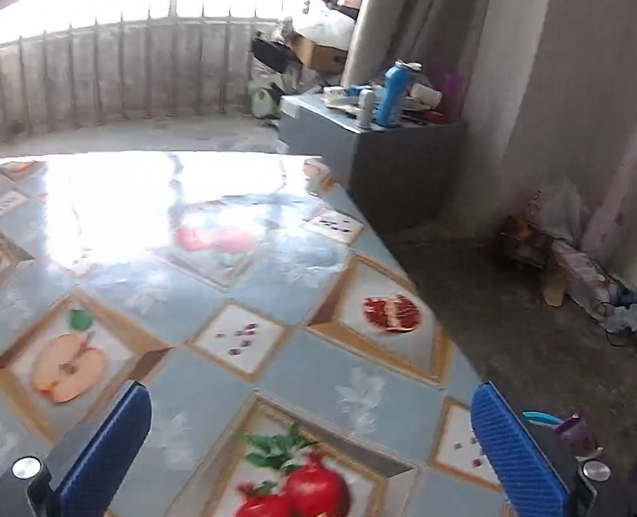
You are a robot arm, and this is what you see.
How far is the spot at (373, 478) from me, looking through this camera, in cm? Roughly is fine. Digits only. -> 24
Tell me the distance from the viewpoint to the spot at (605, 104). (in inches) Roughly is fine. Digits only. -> 51
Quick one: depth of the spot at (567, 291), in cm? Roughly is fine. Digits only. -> 126
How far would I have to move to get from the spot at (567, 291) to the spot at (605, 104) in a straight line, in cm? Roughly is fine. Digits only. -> 85
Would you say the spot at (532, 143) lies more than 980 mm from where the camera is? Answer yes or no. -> yes
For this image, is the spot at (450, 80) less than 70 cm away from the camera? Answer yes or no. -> no
